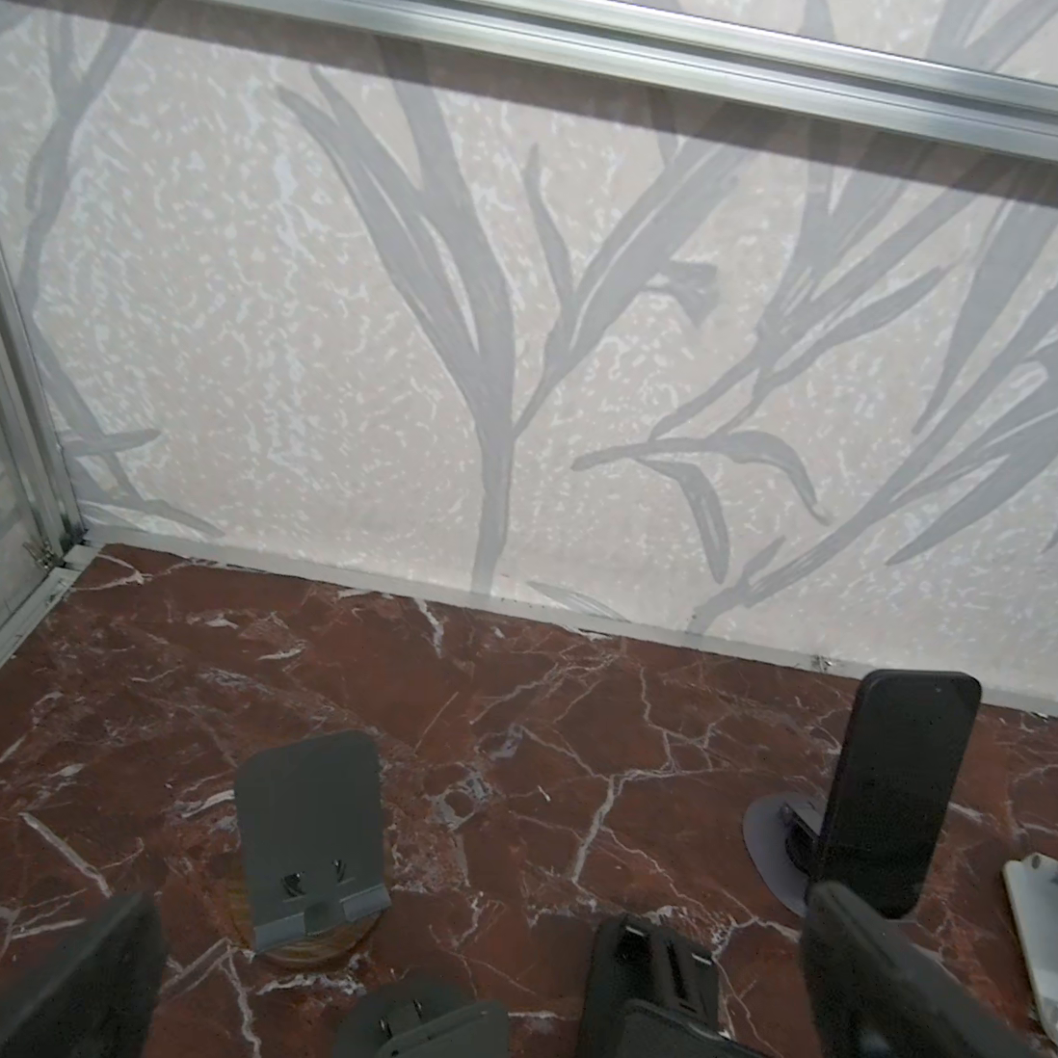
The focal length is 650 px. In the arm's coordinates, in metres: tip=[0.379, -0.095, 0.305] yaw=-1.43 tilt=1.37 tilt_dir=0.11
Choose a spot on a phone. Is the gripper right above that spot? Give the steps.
Phone: at (898, 781)
Where the gripper would land: below the image
Offset right in the image ~ 0.263 m
Offset up in the image ~ 0.165 m
Image right, in the arm's axes = (cos(yaw), sin(yaw)) = (cos(-1.43), sin(-1.43)) = (0.140, -0.990)
Image up, in the arm's axes = (-sin(yaw), cos(yaw)) = (0.990, 0.140)
Move = offset right * image right + offset up * image up = 0.263 * (0.140, -0.990) + 0.165 * (0.990, 0.140) = (0.200, -0.237) m
New position = tip + move = (0.379, -0.095) + (0.200, -0.237) = (0.579, -0.332) m
Length of the move = sqrt(0.200**2 + (-0.237)**2) = 0.310 m
Lined up (within 0.02 m)? 0.310 >= 0.02, so no
